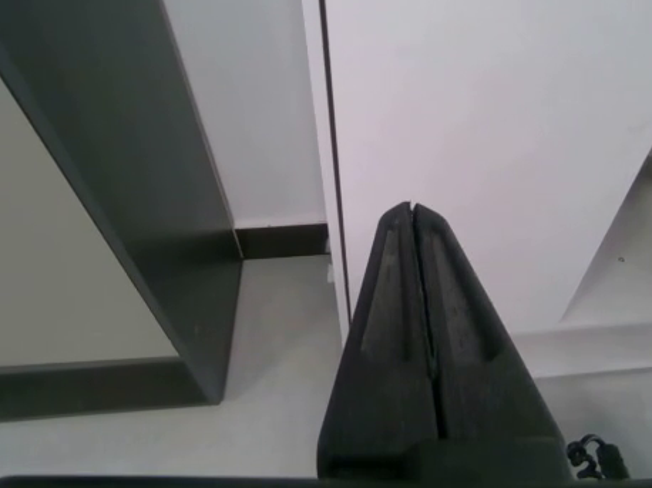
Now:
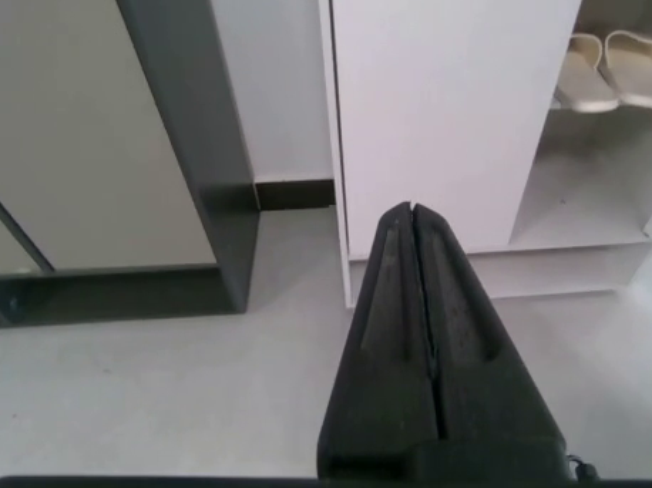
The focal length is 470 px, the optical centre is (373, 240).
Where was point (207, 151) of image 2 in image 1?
[159, 216]
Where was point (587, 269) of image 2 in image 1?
[648, 340]
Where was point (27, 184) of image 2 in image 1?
out of view
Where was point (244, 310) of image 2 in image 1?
[219, 399]
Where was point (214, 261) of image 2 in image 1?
[174, 353]
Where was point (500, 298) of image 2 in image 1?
[544, 377]
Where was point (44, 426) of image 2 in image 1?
out of view
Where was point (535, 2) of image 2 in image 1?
[651, 19]
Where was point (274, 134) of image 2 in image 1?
[256, 172]
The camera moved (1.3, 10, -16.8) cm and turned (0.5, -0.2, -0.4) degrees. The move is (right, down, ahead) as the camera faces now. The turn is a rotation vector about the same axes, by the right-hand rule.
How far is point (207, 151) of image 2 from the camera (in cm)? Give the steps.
Same point in image 1: (159, 216)
Lens distortion: small
Corrected for the turn = (159, 216) rotated by (-0.5, 0.2, 0.4) degrees = (161, 219)
Parallax in y = 219 - 151 = 68 px
Pixels from centre = 219 - 240 = -21 px
Depth = (focal length * move down - pixels from centre * move ahead) / parallax = (470 * 10 - (-21) * (-16.8)) / 68 = (4700 - 352.8) / 68 = 4347.2 / 68 = 63.9 cm
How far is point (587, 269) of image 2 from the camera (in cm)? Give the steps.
Same point in image 1: (648, 340)
Lens distortion: small
Corrected for the turn = (648, 340) rotated by (-0.5, 0.2, 0.4) degrees = (650, 346)
Parallax in y = 346 - 269 = 77 px
Pixels from centre = 346 - 240 = 106 px
Depth = (focal length * move down - pixels from centre * move ahead) / parallax = (470 * 10 - 106 * (-16.8)) / 77 = (4700 - (-1780.8)) / 77 = 6480.8 / 77 = 84.2 cm
